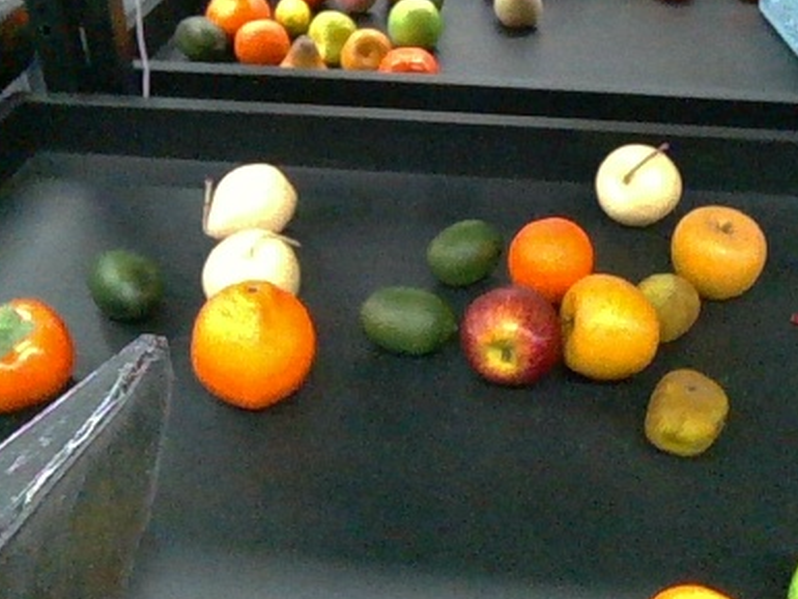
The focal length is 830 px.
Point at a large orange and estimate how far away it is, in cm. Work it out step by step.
Pixel: (251, 349)
Endpoints: (224, 400), (280, 289)
Apparent size = √((280 − 224)² + (400 − 289)²) = 124 px
Actual size ≈ 9.6 cm
Depth = focal length × actual size / apparent size = 830 × 9.6 / 124 = 64.3 cm
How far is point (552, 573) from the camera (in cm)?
54.8
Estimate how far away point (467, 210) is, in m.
0.927
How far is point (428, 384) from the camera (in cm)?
69.2
